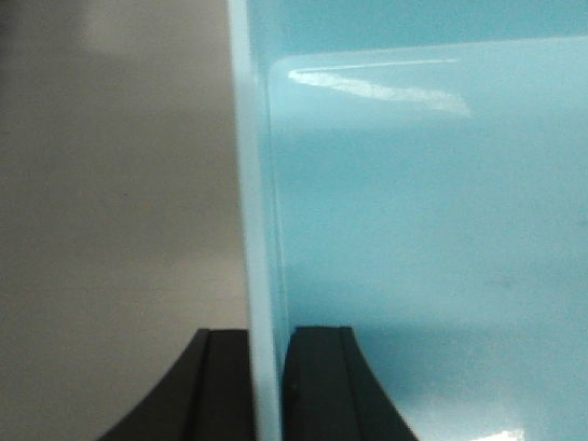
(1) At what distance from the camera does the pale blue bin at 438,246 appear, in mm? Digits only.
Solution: 183
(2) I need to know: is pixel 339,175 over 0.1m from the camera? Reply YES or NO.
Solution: YES.
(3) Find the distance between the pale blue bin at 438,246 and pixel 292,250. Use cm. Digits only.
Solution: 4.9
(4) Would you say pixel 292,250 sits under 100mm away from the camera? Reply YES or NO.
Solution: NO.
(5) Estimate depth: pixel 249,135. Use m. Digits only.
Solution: 0.102
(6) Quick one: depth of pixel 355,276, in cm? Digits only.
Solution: 17.8
